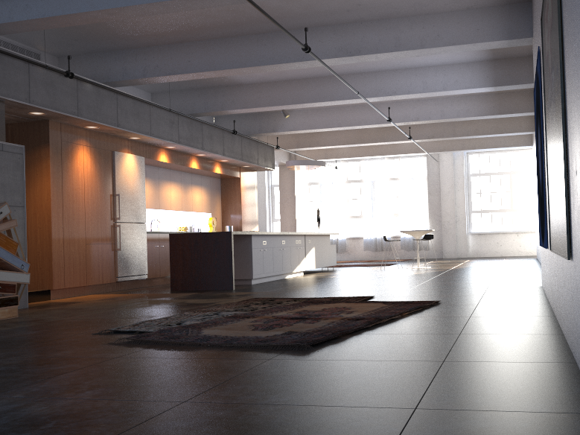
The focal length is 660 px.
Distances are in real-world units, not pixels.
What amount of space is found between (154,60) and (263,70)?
1.79m

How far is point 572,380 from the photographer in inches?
124

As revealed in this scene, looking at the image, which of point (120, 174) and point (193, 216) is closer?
point (120, 174)

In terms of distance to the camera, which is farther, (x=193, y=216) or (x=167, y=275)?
(x=193, y=216)

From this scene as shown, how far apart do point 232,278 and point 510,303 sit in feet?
17.1

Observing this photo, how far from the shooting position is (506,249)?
22645 millimetres

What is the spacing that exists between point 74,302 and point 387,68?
686 centimetres

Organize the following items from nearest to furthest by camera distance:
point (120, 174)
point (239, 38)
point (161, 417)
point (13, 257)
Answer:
1. point (161, 417)
2. point (13, 257)
3. point (239, 38)
4. point (120, 174)

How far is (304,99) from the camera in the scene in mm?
13057

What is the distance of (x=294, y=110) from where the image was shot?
16.2 meters

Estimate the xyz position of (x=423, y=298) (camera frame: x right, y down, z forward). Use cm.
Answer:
(163, 99, 796)

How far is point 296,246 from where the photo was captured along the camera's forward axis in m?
14.4

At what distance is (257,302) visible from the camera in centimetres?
803

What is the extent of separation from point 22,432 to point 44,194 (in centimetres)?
808

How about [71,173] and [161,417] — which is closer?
[161,417]

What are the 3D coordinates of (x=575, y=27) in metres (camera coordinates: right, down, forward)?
(1.31, -0.87, 2.94)

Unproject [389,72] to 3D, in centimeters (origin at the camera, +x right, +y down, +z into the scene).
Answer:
(190, -276, 1250)

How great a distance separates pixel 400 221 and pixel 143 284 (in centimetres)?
1317

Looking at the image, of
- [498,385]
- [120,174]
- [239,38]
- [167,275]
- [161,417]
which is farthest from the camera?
[167,275]

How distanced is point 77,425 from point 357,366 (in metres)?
1.61

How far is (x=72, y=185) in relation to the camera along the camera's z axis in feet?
35.4

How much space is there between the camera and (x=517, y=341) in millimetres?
4415

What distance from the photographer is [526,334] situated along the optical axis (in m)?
4.72
